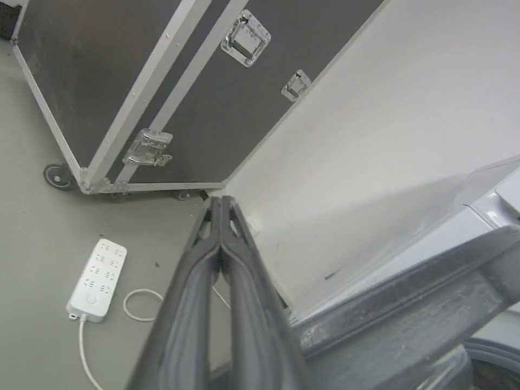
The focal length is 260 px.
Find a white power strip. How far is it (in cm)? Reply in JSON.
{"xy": [97, 276], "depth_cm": 73.5}
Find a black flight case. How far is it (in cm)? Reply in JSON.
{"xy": [105, 81], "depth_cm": 75.4}
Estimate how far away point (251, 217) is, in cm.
128.5
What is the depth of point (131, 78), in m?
0.693
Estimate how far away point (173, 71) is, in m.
0.676
